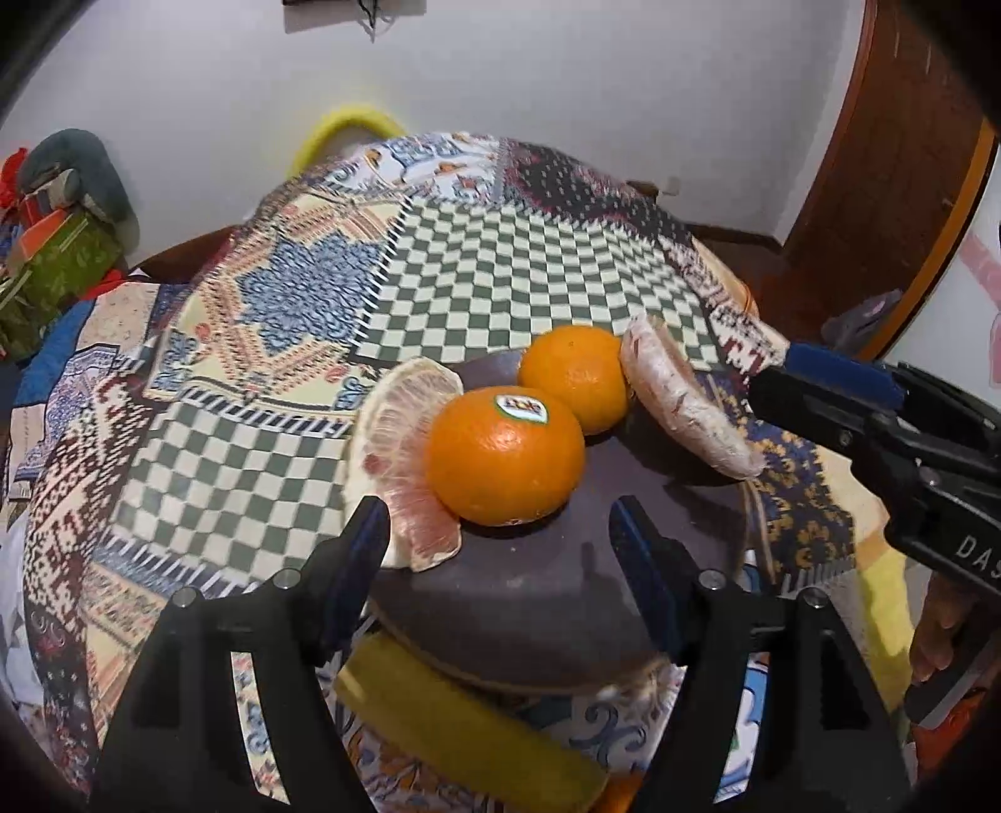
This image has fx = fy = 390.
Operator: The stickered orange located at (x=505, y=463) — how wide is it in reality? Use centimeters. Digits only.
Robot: 6.5
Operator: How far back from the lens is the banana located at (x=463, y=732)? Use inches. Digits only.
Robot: 3.6
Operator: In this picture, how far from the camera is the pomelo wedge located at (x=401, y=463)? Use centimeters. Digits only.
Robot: 16.7
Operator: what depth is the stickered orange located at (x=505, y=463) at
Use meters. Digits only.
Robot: 0.138
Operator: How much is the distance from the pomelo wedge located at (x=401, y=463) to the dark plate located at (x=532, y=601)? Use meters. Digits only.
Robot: 0.084
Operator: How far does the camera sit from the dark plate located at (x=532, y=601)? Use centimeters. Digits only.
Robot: 14.8
